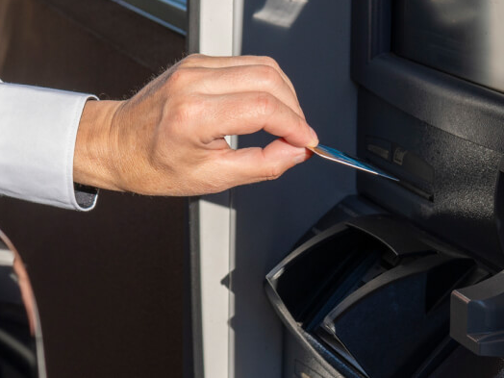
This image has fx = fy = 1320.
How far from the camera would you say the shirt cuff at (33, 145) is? Its depth is about 960 mm.
